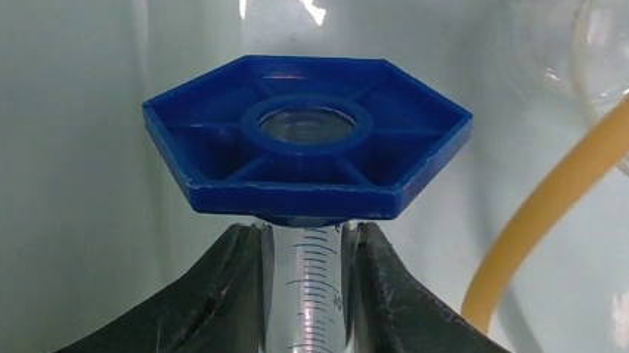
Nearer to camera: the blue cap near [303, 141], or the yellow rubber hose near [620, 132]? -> The blue cap sits closer.
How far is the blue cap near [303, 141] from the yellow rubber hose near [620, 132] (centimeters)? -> About 9.3cm, straight-line.
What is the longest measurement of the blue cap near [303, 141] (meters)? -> 0.055m, roughly.
